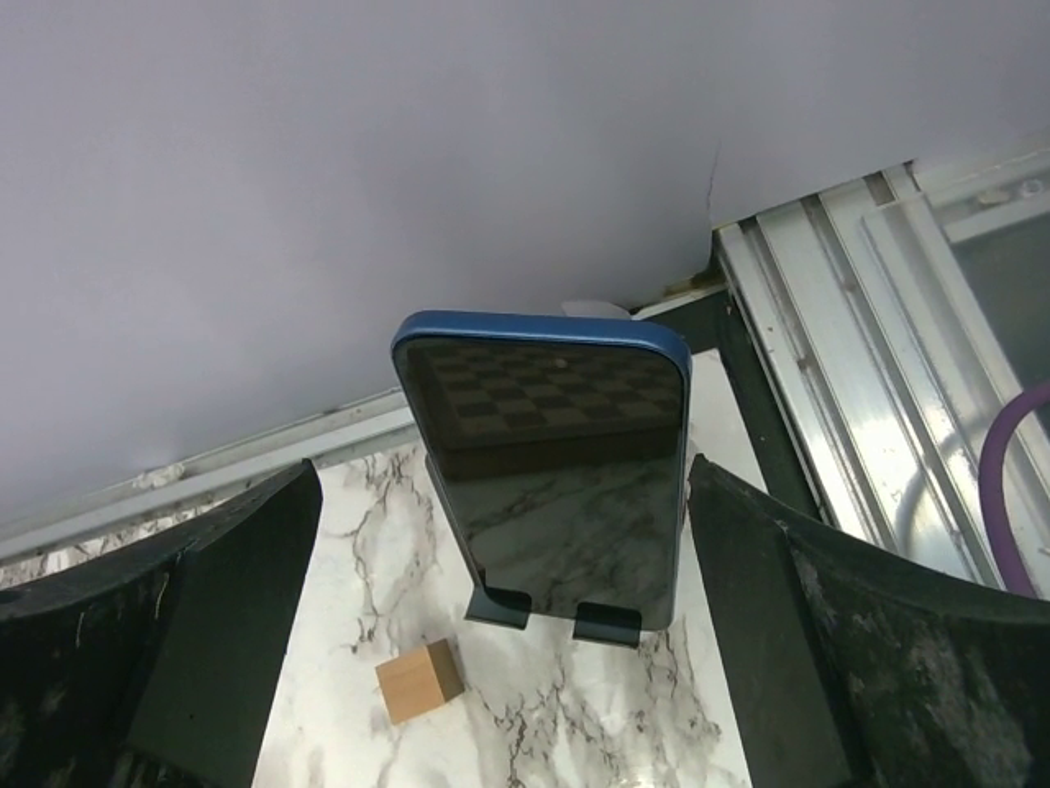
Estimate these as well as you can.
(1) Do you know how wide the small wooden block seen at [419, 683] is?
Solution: roughly 32 millimeters
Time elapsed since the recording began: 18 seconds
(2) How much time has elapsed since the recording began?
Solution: The elapsed time is 18 seconds.
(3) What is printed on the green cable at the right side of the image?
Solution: The cable is purple, not green.
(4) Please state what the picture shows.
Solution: The picture shows a phone resting on a stand between two dark gripper fingers, with a small wooden block on the marble-patterned surface nearby.
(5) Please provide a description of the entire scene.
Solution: A phone with a blue edge rests on a dark stand upon a white, marble-patterned surface, and a small wooden block lies in front of it. Two dark gripper fingers extend inward from the left and right edges of the view. A plain pale wall stands behind, while metal profiles and a purple cable are visible on the right.
